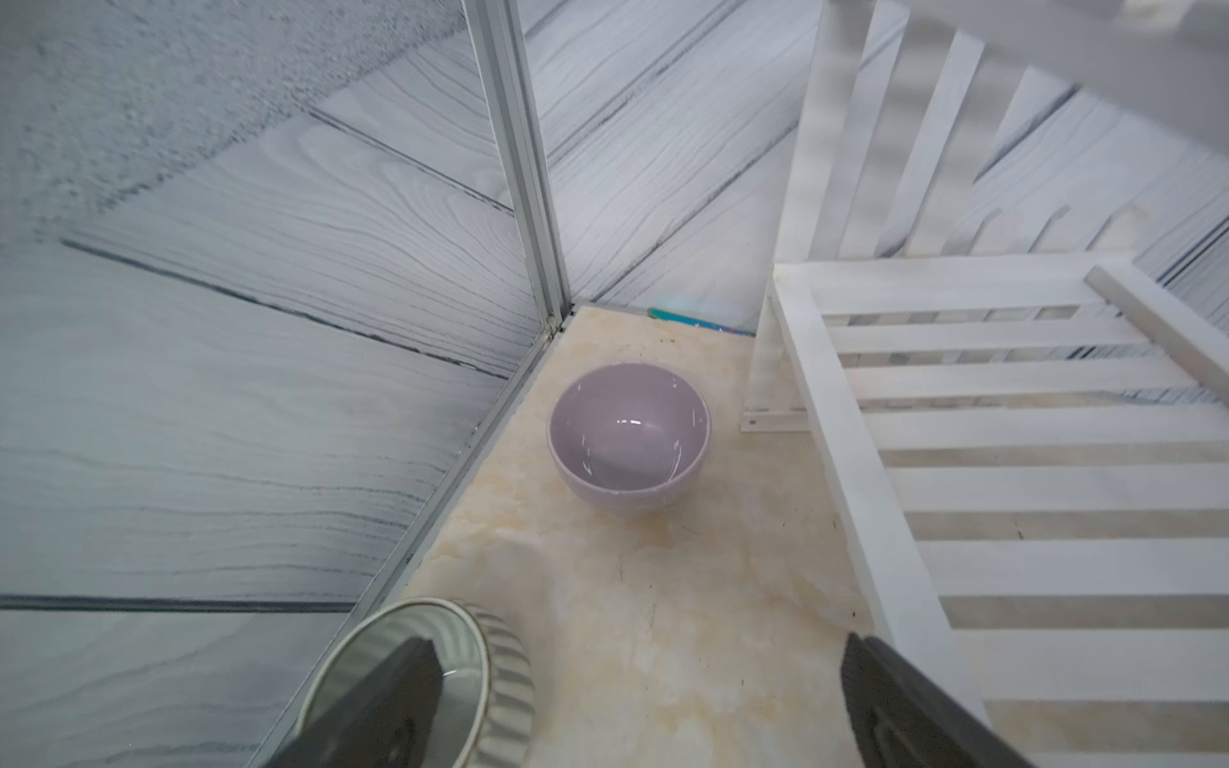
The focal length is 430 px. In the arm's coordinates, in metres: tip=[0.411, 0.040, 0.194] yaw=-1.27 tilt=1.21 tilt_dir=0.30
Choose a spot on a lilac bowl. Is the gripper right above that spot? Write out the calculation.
Lilac bowl: at (629, 430)
Spot straight below the gripper: (636, 754)
Offset right in the image ≈ -0.002 m
Offset up in the image ≈ 0.194 m
Image right, in the arm's axes = (cos(yaw), sin(yaw)) = (cos(-1.27), sin(-1.27)) = (0.296, -0.955)
Image up, in the arm's axes = (-sin(yaw), cos(yaw)) = (0.955, 0.296)
Move = offset right × image right + offset up × image up = -0.002 × (0.296, -0.955) + 0.194 × (0.955, 0.296) = (0.185, 0.059) m
Target = tip + move = (0.411, 0.040) + (0.185, 0.059) = (0.596, 0.099) m
Length of the move = √(0.185² + 0.059²) = 0.194 m
Lined up (within 0.02 m)? 0.194 ≥ 0.02, so no
